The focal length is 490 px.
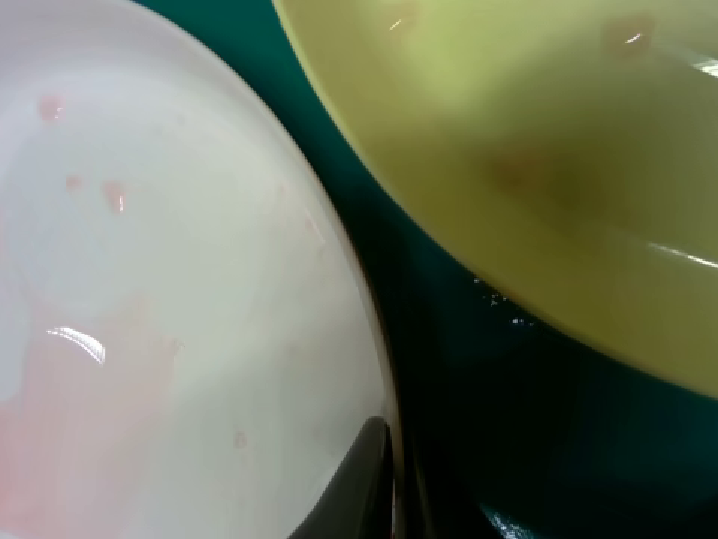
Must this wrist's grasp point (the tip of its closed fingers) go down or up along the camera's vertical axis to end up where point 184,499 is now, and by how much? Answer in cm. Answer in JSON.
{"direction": "down", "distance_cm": 2.5}

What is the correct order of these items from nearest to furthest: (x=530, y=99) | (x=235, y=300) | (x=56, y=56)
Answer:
(x=530, y=99), (x=235, y=300), (x=56, y=56)

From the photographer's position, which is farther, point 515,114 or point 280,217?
point 280,217

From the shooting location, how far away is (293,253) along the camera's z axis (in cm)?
10.4

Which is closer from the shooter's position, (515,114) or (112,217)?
(515,114)

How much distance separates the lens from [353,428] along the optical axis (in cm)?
10.2

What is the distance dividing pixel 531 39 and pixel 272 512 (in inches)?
4.41

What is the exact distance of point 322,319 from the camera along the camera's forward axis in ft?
0.34

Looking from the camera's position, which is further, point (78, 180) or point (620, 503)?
point (78, 180)

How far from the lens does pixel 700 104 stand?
7.3 cm

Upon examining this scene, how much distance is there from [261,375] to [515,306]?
5.7 centimetres

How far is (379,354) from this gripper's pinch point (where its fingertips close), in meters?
0.02

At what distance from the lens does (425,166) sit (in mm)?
83

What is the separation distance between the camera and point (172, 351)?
124 millimetres

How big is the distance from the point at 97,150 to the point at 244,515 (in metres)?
0.10

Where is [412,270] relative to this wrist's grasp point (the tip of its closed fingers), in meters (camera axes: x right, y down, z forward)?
(0.004, -0.034, 0.003)

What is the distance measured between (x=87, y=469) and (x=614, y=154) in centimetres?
15.6

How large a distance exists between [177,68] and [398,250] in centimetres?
7.1

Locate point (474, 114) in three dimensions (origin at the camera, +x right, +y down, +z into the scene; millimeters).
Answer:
(21, -28, 87)

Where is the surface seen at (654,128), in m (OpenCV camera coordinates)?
(0.049, -0.023, 0.076)

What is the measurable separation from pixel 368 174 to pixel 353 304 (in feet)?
0.09

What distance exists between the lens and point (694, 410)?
80 millimetres

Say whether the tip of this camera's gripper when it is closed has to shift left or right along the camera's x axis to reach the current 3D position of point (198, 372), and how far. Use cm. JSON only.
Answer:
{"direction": "left", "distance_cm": 4.5}

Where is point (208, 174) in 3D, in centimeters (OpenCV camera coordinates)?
(-3.6, -2.3, 11.9)

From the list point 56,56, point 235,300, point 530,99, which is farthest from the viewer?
point 56,56

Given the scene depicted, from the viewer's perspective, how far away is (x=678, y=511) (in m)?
0.08

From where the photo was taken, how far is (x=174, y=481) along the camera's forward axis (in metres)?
0.13
